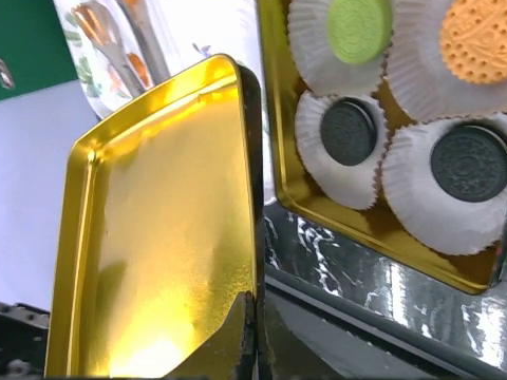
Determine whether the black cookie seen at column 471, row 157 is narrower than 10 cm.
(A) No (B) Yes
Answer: B
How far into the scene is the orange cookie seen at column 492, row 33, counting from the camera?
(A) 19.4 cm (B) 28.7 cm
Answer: A
